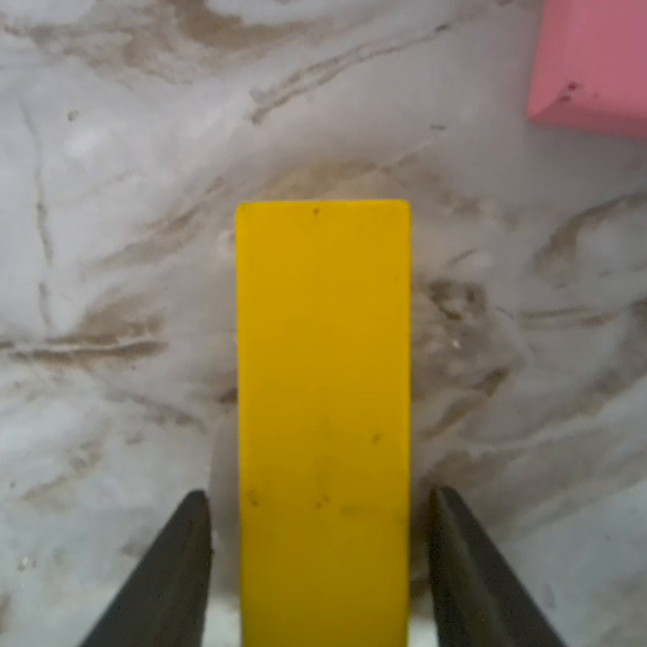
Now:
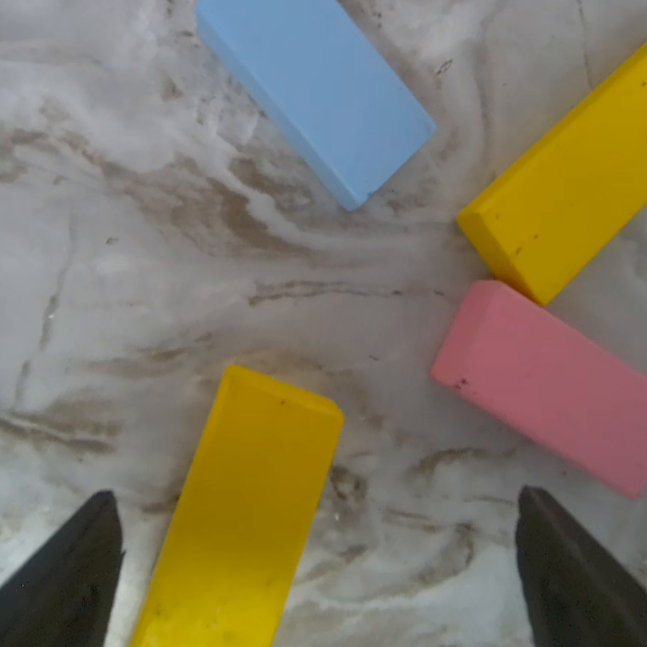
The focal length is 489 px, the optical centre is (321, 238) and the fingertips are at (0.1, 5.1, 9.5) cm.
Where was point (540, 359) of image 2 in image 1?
out of view
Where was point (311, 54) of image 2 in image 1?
out of view
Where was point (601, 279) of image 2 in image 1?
out of view
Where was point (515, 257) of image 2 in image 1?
out of view
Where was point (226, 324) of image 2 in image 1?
[235, 159]
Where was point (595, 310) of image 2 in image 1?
out of view
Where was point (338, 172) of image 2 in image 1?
out of view
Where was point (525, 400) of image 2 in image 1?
out of view
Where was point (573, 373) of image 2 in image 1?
out of view
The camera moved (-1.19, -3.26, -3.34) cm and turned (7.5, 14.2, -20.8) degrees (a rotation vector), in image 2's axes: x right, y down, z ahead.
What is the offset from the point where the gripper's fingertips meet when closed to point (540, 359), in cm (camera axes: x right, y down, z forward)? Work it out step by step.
Same point in image 1: out of view, so can't triangulate
Estimated depth ≈ 12.4 cm
Right of the camera ≈ 5.6 cm
Down from the camera ≈ 2.9 cm
From the fingertips = (right, down, depth) - fingertips = (5.6, 2.9, 12.4) - (0.1, 5.1, 9.5) = (5.5, -2.2, 2.9) cm
If I closed now, would that point be between the fingertips? no
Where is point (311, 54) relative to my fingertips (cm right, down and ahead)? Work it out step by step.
Same point in image 1: out of view, so can't triangulate
Estimated depth ≈ 11.9 cm
Right of the camera ≈ -0.2 cm
Down from the camera ≈ -4.2 cm
From the fingertips = (right, down, depth) - fingertips = (-0.2, -4.2, 11.9) - (0.1, 5.1, 9.5) = (-0.3, -9.3, 2.4) cm
If I closed now, would that point be between the fingertips? no
